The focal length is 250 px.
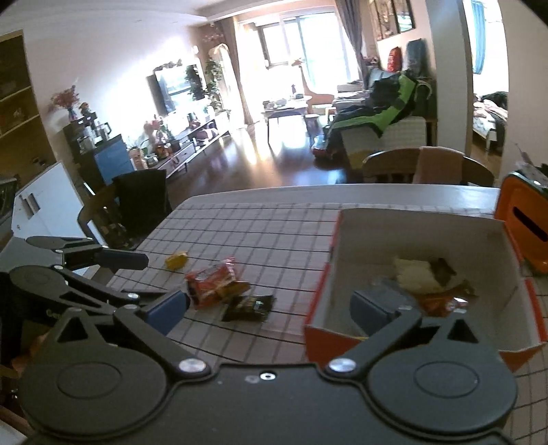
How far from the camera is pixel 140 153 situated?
2.391 m

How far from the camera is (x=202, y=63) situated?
3.642 meters

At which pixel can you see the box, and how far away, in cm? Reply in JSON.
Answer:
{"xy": [346, 240], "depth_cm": 39.2}

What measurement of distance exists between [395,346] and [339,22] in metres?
4.818

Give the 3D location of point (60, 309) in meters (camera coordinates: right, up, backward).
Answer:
(-0.114, -0.041, -0.099)

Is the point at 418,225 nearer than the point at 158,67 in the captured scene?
Yes

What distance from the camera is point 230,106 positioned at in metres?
4.186

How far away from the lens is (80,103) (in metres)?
1.695

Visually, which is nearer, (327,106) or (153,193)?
(153,193)

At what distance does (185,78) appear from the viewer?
3.313 meters

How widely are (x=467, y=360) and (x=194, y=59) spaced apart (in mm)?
4751

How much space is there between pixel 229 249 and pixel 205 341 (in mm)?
216

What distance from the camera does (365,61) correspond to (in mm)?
3391

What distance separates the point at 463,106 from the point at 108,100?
341.5 cm

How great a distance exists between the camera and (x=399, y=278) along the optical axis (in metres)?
0.312

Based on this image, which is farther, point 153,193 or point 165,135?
point 165,135

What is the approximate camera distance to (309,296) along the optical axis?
389 millimetres

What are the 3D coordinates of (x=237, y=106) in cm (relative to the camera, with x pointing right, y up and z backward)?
(-59.3, 234.7, -425.5)
